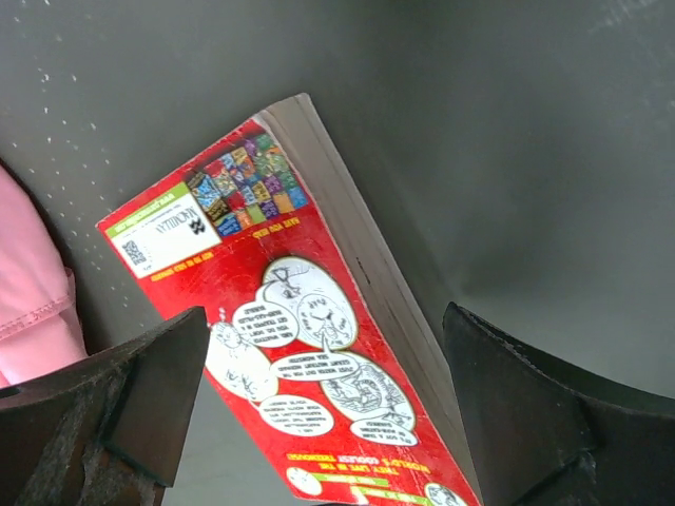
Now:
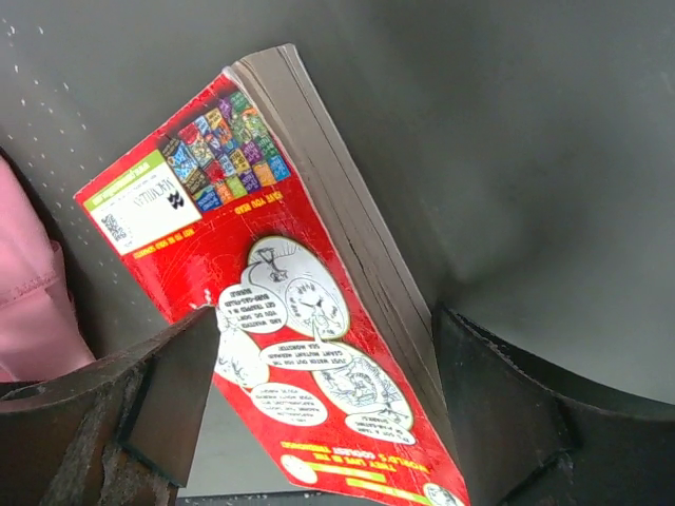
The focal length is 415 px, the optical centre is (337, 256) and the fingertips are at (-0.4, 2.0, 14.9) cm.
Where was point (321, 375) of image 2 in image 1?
[328, 384]
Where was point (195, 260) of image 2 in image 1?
[212, 281]
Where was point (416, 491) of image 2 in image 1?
[417, 493]
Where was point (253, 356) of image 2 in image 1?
[264, 370]
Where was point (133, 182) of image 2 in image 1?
[157, 211]
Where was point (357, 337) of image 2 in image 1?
[363, 346]
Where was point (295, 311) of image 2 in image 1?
[306, 324]
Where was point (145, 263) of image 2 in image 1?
[162, 285]
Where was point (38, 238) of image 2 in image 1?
[53, 265]
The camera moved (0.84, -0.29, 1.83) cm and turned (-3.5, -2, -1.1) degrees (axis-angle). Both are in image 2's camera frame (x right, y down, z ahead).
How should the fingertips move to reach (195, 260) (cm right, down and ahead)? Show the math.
Same point in image 1: (212, 281)
Lens distortion: small
With the camera's turn undone = (212, 281) rotated by (3.5, 2, 1.1) degrees = (228, 253)
Disparity in x = 228 - 195 = 33 px
Pixels from centre = 228 - 337 = -109 px
Depth = (focal length * move right - pixels from centre * move ahead) / disparity = (415 * 0.84 - (-109) * 1.83) / 33 = (348.6 - (-199.47)) / 33 = 548.07 / 33 = 16.6 cm
Right of the camera = (x - centre x) * depth / focal length = (195 - 337) * 16.6 / 415 = -5.7 cm
Down from the camera = (y - centre y) * depth / focal length = (260 - 256) * 16.6 / 415 = 0.2 cm
From the fingertips = (right, down, depth) - fingertips = (-5.7, 0.2, 16.6) - (-0.4, 2.0, 14.9) = (-5.3, -1.8, 1.7) cm
If I closed now, would that point be between the fingertips? no
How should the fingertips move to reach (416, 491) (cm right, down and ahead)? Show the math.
Same point in image 1: (417, 493)
Lens distortion: small
With the camera's turn undone = (417, 493) rotated by (3.5, 2, 1.1) degrees = (425, 464)
Disparity in y = 464 - 491 = -27 px
Pixels from centre = 464 - 256 = 208 px
Depth = (focal length * move down - pixels from centre * move ahead) / disparity = (415 * (-0.29) - 208 * 1.83) / (-27) = (-120.35 - 380.64) / (-27) = -500.99 / (-27) = 18.6 cm
Right of the camera ≈ 3.6 cm
Down from the camera ≈ 10.7 cm
From the fingertips = (right, down, depth) - fingertips = (3.6, 10.7, 18.6) - (-0.4, 2.0, 14.9) = (4.0, 8.7, 3.7) cm
If I closed now, would that point be between the fingertips? no
